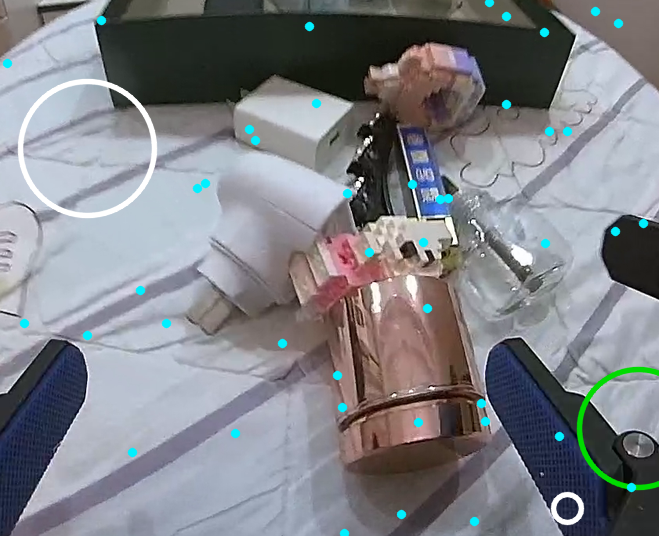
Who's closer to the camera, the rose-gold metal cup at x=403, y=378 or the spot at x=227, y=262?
rose-gold metal cup at x=403, y=378
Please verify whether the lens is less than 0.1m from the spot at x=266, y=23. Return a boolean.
false
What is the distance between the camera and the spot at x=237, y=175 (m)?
0.170
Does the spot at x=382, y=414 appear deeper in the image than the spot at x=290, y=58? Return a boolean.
false
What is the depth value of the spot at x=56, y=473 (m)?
0.132
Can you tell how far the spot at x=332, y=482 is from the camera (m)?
0.145
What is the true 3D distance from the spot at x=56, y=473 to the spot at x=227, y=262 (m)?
0.096
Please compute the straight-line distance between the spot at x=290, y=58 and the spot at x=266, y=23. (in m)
0.025
